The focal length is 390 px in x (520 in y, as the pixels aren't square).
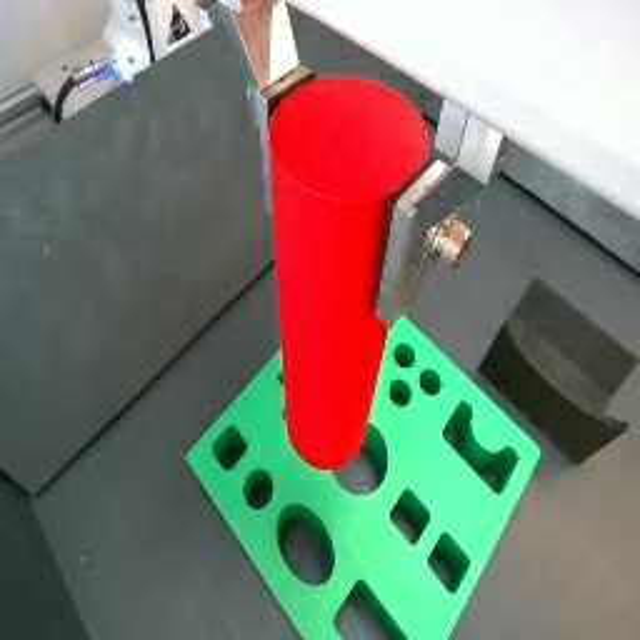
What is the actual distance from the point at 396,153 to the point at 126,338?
37.1 cm

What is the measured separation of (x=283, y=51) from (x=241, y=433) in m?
0.27

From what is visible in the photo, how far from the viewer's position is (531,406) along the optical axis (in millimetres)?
400

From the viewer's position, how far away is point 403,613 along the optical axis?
296mm

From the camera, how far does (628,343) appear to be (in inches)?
17.77

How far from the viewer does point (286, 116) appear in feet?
0.43

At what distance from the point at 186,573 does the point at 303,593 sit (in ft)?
0.39

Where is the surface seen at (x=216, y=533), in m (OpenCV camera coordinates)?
(-0.091, 0.149, 0.367)

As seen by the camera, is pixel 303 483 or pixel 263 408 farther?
pixel 263 408

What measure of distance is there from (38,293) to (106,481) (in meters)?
0.15

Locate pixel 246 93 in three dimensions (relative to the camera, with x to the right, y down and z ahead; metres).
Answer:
(-0.078, -0.204, 0.462)

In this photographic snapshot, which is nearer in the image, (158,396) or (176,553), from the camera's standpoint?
(176,553)

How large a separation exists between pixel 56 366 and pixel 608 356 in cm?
56.5

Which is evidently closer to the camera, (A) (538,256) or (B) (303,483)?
(B) (303,483)

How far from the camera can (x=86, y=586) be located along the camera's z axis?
0.35 meters

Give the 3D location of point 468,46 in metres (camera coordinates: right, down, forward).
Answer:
(0.028, -0.037, 0.069)

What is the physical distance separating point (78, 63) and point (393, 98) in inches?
30.69

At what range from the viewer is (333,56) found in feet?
1.72

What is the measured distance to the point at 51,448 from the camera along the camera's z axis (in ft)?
1.24

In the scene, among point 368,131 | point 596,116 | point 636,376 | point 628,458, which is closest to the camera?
point 596,116

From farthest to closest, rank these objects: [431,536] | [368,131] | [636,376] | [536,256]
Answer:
[536,256], [636,376], [431,536], [368,131]

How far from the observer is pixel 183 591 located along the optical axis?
347 millimetres

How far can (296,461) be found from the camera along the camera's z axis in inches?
13.60
